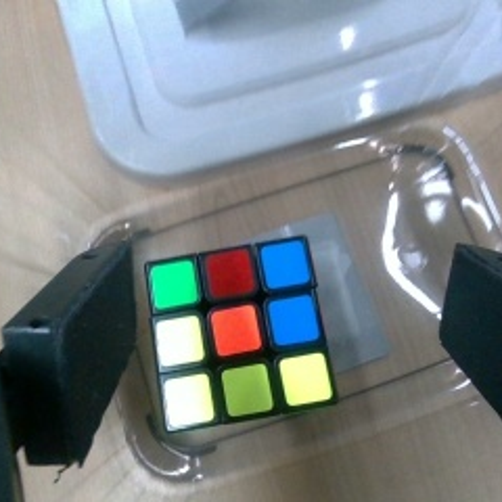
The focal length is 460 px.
Prompt: Using the usual image convention with the origin at the top-left corner, which has a greater row index: the scrambled colour cube at 239,337 or the white lid?
Response: the scrambled colour cube

Prompt: For which would a laser rangefinder at the camera measure a shorter light flight time: the white lid or the scrambled colour cube at 239,337?
Response: the scrambled colour cube

